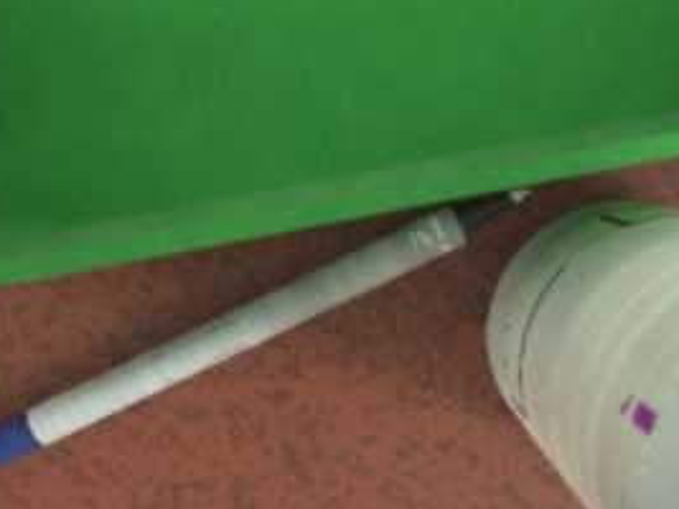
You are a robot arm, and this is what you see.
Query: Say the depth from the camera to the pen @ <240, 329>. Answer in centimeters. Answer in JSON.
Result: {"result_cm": 17.5}
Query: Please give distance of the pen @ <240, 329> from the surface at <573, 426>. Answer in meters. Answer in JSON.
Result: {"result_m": 0.069}
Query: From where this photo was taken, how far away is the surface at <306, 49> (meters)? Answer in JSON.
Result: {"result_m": 0.174}
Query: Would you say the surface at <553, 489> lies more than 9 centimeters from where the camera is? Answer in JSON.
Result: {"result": true}
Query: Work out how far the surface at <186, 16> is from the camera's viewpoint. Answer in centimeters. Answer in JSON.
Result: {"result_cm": 17.2}
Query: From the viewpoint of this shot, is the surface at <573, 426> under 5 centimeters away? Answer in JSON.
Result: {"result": false}
